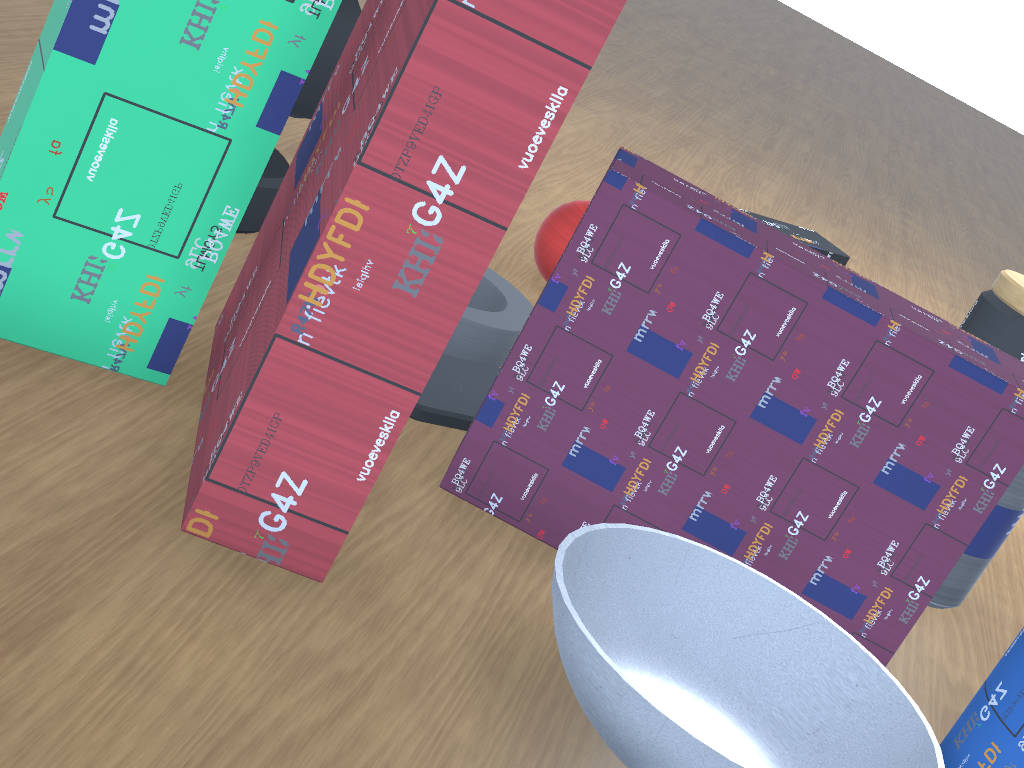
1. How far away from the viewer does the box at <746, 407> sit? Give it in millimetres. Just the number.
689
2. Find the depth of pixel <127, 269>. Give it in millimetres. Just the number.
647
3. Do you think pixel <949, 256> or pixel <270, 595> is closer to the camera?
pixel <270, 595>
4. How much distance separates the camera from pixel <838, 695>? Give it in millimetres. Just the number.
652
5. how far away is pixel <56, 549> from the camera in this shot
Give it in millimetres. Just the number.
535
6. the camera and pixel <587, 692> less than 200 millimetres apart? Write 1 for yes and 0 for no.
0
